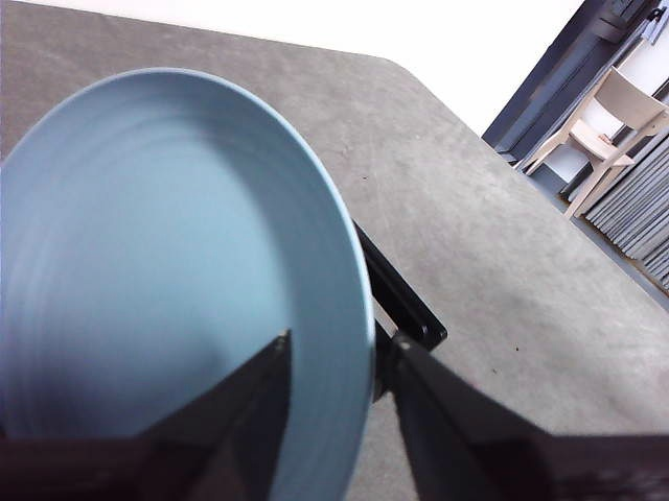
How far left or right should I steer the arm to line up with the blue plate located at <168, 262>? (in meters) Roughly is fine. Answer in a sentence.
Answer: I need to move sideways to line up with the blue plate located at <168, 262>, and the move is 0.06 meters left.
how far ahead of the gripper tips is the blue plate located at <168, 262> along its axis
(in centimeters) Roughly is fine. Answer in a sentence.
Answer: The along-axis distance from the fingertips to the blue plate located at <168, 262> works out to 5 centimeters.
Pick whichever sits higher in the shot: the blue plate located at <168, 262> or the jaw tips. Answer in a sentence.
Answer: The blue plate located at <168, 262> is higher in the shot.
